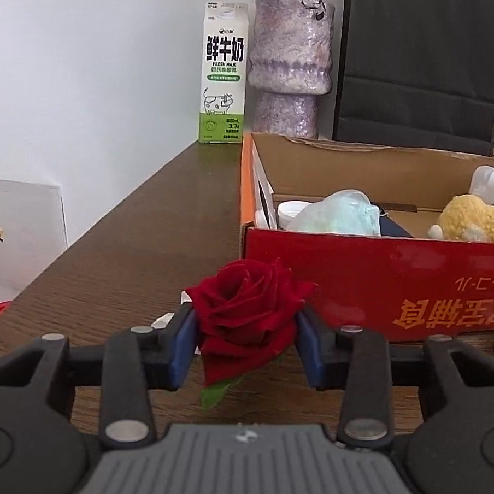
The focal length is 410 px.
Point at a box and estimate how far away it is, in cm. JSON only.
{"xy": [225, 29], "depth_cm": 59.5}
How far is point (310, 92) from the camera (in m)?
0.589
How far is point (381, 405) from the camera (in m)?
0.066
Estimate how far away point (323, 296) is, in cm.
20.6
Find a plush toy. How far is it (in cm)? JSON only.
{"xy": [468, 218], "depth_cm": 29.3}
